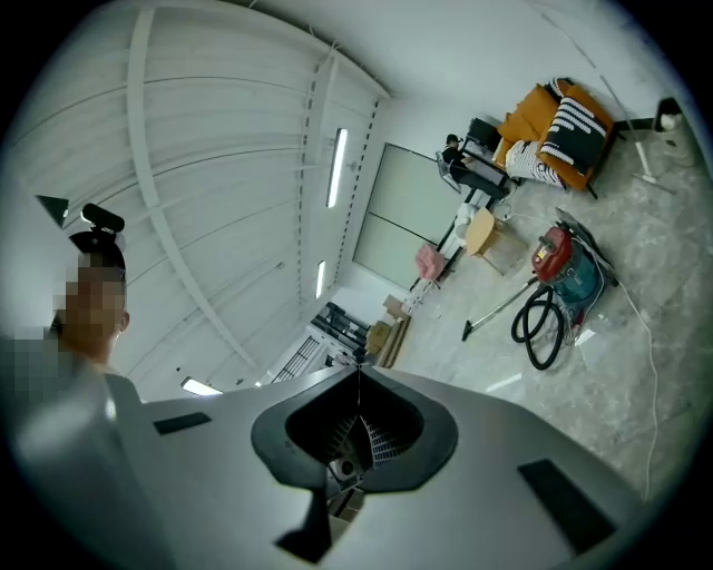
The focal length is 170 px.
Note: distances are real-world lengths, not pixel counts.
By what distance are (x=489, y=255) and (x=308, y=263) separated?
10.503 ft

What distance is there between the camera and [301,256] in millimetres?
3241

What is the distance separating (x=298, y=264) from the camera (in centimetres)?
334.3

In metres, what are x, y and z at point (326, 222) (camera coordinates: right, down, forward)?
(-0.654, -1.350, 3.479)

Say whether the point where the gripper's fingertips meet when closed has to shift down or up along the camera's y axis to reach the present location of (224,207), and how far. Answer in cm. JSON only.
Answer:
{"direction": "up", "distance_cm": 86.0}

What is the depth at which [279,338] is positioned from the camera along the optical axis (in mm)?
4035

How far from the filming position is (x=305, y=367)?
544.5cm

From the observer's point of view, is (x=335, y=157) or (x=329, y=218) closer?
(x=335, y=157)

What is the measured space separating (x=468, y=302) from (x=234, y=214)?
125.36 inches

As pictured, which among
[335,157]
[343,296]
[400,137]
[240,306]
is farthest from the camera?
[343,296]

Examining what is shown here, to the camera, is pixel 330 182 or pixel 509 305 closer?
pixel 509 305

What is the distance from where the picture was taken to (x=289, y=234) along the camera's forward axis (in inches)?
103.49

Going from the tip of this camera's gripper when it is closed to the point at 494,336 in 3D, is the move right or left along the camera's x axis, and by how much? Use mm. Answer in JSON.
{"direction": "right", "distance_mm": 1274}

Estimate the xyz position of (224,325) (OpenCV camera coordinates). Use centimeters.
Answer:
(-184.7, 57.2, 195.7)

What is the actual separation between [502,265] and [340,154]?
2588 millimetres

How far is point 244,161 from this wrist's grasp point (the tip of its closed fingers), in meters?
2.126

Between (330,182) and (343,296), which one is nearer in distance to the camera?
(330,182)

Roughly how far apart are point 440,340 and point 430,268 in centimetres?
189.0

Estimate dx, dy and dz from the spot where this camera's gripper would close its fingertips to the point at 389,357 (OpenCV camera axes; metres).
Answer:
(0.896, 1.988, 4.319)

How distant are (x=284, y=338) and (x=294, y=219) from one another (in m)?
3.061

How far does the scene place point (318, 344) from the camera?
5792mm

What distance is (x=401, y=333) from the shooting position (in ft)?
15.987

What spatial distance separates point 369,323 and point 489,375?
585.2cm

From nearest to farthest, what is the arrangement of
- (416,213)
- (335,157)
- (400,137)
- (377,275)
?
1. (335,157)
2. (400,137)
3. (416,213)
4. (377,275)

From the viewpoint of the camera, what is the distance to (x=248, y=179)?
1.487 meters

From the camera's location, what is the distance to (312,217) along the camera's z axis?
8.739 feet

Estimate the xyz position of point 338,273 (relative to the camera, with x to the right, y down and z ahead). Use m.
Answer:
(-0.675, -0.397, 5.870)
